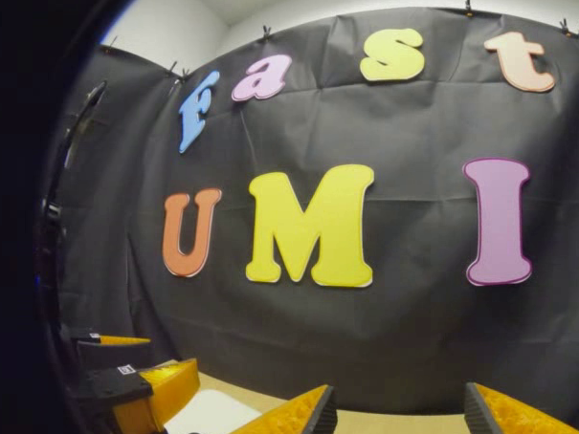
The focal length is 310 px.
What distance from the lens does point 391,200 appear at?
25.20 inches

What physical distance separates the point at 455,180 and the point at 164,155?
1047mm

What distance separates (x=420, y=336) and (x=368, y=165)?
18.50 inches

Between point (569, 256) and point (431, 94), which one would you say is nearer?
point (569, 256)

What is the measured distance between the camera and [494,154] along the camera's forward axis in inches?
21.82

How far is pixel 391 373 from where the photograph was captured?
1.925 feet

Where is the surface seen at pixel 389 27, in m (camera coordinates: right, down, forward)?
(0.237, -0.726, 0.771)

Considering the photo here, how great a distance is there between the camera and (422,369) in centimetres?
55.7

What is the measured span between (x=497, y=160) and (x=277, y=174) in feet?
1.821

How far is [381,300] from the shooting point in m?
0.608

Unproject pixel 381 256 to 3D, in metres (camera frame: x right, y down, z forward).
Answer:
(0.200, 0.099, 0.629)

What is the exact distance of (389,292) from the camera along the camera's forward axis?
0.603 meters

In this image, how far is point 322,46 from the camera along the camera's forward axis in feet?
2.813

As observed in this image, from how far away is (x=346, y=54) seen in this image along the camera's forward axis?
79.9cm

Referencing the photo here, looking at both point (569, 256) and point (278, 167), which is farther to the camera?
point (278, 167)

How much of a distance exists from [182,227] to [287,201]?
1.364 ft

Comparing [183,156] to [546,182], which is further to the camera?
[183,156]

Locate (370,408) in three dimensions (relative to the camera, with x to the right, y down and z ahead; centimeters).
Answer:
(16.1, 55.3, 60.1)

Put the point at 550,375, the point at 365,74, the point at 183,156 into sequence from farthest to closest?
the point at 183,156
the point at 365,74
the point at 550,375

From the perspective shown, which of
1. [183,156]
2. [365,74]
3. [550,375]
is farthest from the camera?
[183,156]

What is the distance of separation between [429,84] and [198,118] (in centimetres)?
80.7

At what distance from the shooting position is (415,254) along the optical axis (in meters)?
0.587

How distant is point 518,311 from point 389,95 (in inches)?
27.88
